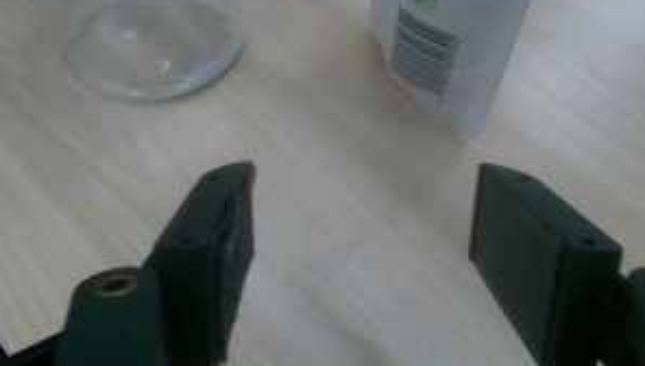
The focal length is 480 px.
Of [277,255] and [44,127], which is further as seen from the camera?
[44,127]

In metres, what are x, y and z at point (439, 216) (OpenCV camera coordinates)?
(0.042, 0.012, 0.172)

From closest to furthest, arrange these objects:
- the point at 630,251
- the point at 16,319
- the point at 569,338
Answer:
the point at 569,338, the point at 16,319, the point at 630,251

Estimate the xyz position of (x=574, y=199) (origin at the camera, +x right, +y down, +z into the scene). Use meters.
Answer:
(0.096, 0.006, 0.182)

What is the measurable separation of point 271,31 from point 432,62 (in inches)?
3.39

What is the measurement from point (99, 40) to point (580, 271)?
6.42 inches

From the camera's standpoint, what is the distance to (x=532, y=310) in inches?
3.14

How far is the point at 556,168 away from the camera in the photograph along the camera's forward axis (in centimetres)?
18.9

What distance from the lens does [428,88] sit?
0.183m

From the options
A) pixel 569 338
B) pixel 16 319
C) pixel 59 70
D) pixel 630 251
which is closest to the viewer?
pixel 569 338

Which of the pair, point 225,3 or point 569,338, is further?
point 225,3

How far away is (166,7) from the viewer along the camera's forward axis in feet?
0.520

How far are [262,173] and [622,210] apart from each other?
13.7 centimetres

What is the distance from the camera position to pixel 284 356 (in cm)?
14.0

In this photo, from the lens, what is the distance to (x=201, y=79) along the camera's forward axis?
19.1cm

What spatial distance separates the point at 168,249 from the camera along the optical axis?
6.6 centimetres

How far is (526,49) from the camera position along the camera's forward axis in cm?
23.1

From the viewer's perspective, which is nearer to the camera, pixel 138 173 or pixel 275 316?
pixel 275 316

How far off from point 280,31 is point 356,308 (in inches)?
5.35

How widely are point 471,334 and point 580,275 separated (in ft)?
0.281

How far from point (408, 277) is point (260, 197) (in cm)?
5.8

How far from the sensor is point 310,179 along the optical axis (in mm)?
176

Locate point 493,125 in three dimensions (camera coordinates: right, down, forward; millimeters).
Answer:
(72, -25, 200)
